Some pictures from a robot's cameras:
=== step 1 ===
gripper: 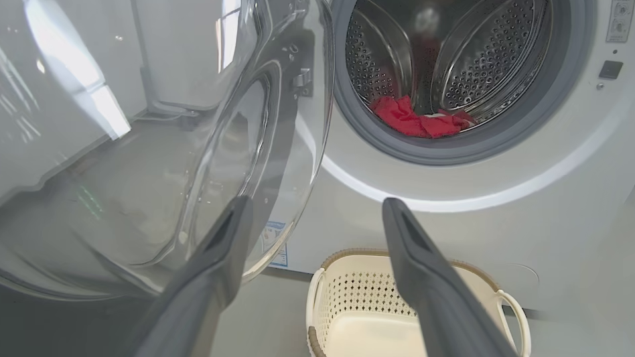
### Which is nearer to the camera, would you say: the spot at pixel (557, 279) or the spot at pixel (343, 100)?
The spot at pixel (343, 100).

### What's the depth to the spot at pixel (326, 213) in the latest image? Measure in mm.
558 mm.

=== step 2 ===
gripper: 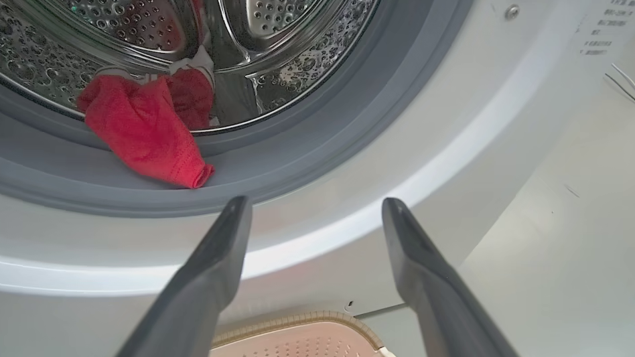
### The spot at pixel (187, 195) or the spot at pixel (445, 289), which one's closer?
The spot at pixel (445, 289).

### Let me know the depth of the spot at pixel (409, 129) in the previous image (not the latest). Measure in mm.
530 mm.

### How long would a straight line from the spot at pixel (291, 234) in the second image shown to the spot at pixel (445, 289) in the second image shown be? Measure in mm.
230 mm.

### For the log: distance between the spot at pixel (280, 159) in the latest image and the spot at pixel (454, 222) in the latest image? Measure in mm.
192 mm.

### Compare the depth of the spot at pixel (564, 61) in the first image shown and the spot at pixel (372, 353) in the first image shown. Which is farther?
The spot at pixel (372, 353) in the first image shown.

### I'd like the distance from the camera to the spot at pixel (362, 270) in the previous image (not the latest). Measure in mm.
563 mm.

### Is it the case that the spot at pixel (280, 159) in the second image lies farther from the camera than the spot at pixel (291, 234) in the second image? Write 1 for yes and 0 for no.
0

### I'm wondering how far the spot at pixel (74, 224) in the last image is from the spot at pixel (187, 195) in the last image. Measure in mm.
77 mm.

